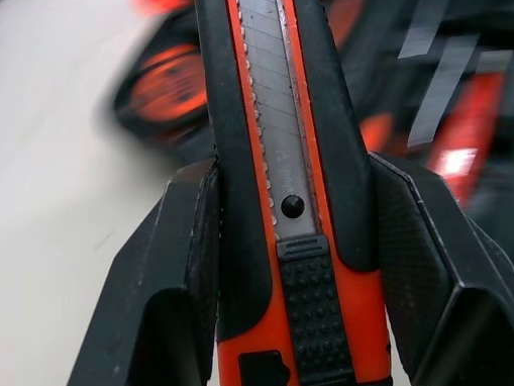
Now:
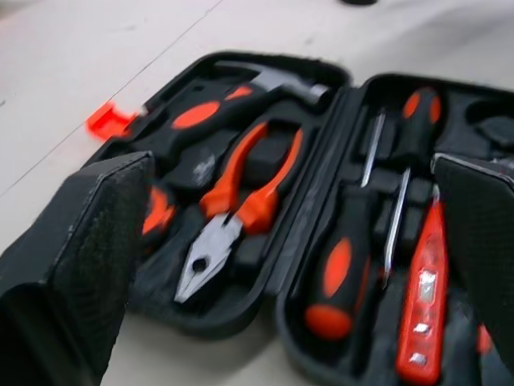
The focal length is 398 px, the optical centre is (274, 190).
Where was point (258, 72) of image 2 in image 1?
out of view
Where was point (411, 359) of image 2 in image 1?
hidden
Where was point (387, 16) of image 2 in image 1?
out of view
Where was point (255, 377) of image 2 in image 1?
hidden
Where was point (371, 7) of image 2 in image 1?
out of view
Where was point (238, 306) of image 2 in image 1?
hidden
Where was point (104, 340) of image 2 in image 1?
on the gripper
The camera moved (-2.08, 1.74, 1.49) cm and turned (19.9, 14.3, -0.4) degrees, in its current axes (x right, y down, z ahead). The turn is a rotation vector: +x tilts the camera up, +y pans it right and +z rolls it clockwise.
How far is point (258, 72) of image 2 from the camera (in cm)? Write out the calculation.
In image 1: out of view, so can't triangulate
Depth by eye ≈ 33.4 cm
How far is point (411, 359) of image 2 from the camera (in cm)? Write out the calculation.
In image 1: hidden, so can't triangulate
Depth by eye ≈ 17.3 cm
